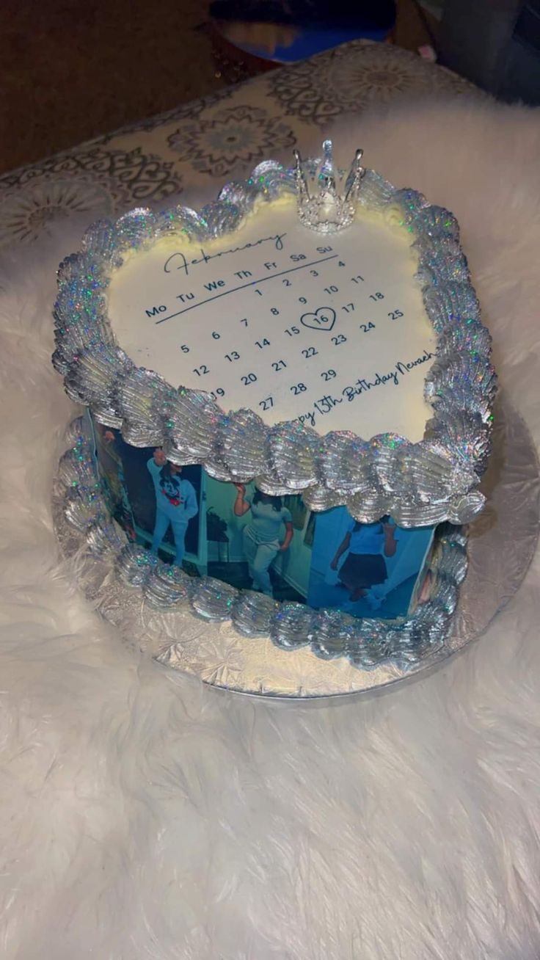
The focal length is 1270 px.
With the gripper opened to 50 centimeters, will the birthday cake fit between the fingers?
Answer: Yes
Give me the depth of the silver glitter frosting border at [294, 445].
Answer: 63.2 centimeters from the camera.
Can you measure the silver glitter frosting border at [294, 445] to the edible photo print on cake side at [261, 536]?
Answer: It's about 7.0 centimeters.
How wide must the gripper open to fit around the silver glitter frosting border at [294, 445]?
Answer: Best guess: 23.7 centimeters.
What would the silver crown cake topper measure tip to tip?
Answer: Estimated 5.4 centimeters.
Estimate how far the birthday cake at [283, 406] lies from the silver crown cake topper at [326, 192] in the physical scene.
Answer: The distance is about 15.2 centimeters.
